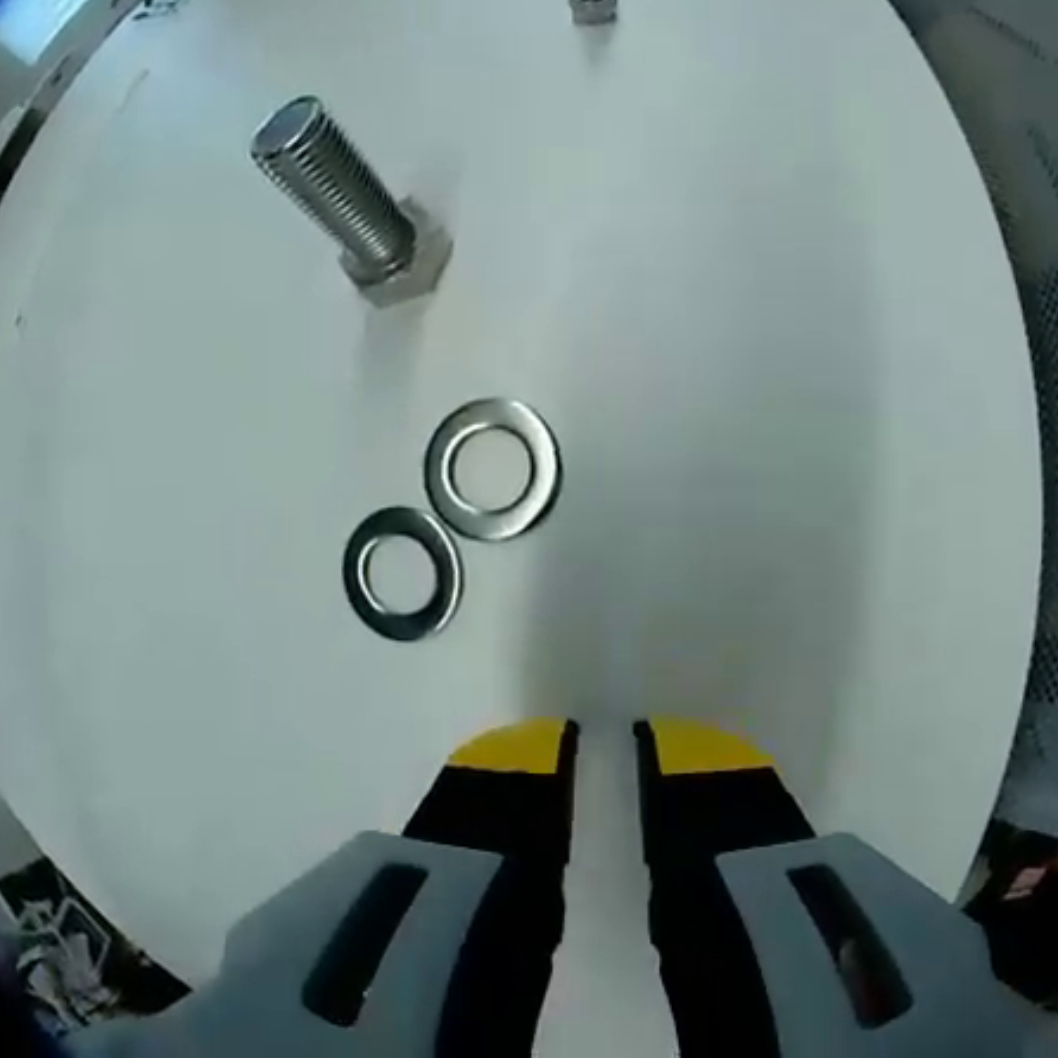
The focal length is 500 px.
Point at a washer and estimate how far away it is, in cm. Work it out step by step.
Position in the image: (475, 523)
Edge pixels: (493, 399), (493, 539)
Apparent size = 539 - 399 = 140 px
Actual size ~ 3.8 cm
Distance = focal length * actual size / apparent size = 500 * 3.8 / 140 = 13.6 cm
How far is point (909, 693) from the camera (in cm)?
12.6
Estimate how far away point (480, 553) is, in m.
0.133
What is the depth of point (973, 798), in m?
0.121
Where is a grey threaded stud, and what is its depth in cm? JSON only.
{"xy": [394, 250], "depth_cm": 12.3}
